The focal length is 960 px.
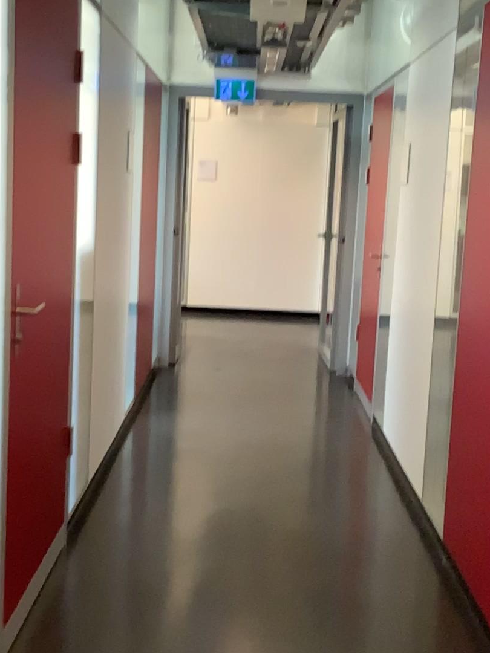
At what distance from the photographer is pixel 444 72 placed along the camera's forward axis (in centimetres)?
446

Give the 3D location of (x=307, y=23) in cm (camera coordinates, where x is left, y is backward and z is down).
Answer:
(-31, -470, -149)

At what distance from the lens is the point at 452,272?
3.89m

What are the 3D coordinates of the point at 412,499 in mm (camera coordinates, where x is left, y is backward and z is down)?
(-792, -4584, 817)

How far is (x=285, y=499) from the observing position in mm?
4500

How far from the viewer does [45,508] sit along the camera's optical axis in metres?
3.45

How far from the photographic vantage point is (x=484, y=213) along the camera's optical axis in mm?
3423

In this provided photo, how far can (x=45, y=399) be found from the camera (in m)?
3.36

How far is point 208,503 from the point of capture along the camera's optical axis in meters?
4.41

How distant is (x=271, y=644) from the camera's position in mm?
3094

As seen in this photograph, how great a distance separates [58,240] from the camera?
333 cm

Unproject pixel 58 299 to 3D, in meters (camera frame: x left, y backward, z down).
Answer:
(0.66, -3.39, -0.10)
